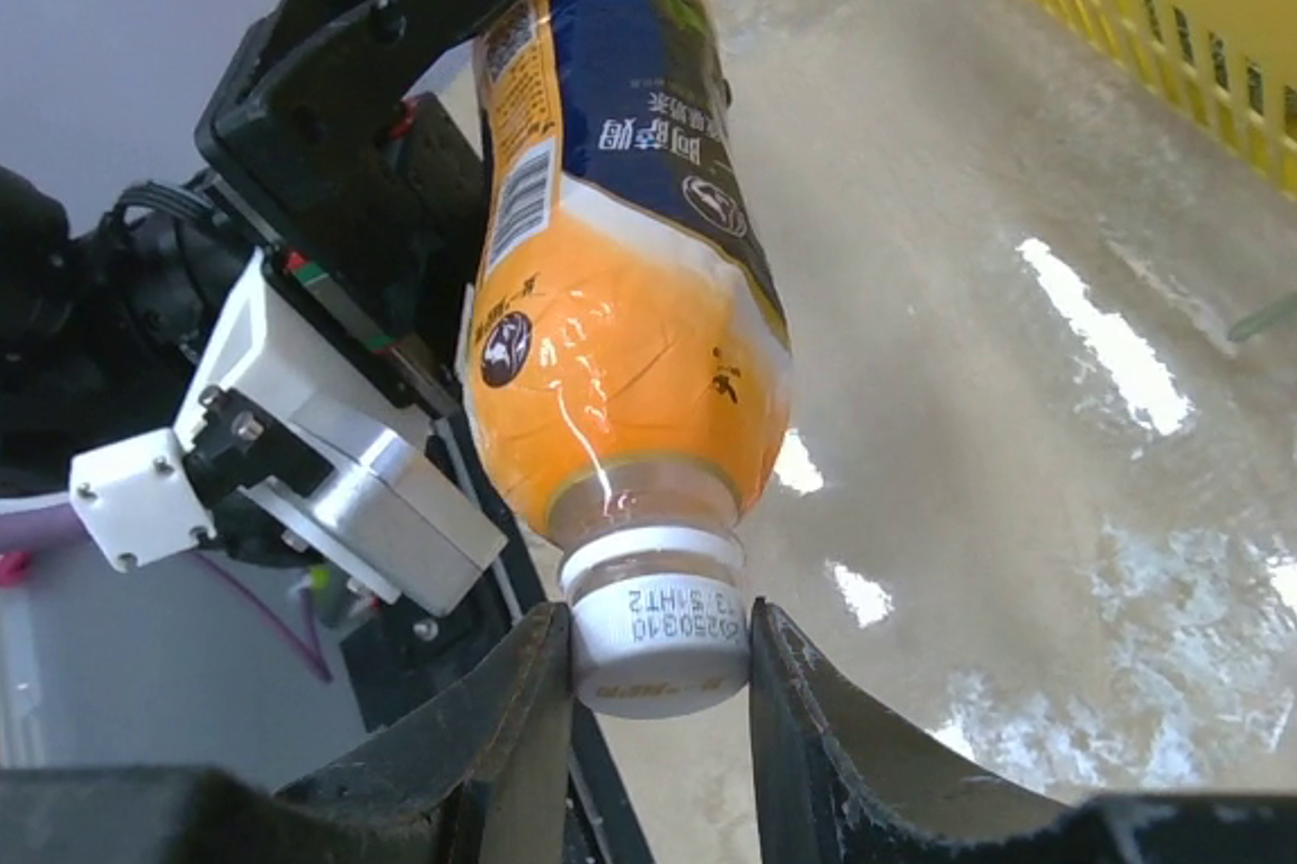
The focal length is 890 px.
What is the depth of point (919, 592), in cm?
40.2
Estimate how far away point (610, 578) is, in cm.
14.0
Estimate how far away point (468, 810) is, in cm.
6.9
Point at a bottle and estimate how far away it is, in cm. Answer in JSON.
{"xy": [625, 339], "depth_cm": 15.2}
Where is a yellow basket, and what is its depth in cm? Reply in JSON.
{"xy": [1257, 46], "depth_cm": 25.0}
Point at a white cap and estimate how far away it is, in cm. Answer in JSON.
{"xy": [662, 639], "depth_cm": 13.4}
